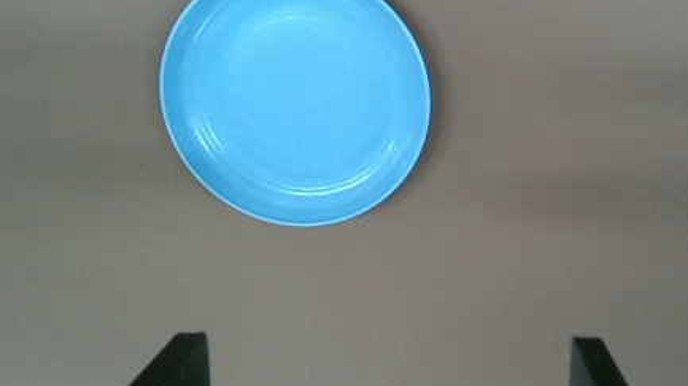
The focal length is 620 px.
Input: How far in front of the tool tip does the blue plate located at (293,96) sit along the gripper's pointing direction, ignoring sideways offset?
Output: ~311 mm.
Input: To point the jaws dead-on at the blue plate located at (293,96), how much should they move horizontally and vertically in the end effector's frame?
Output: 95 mm left, 48 mm up.
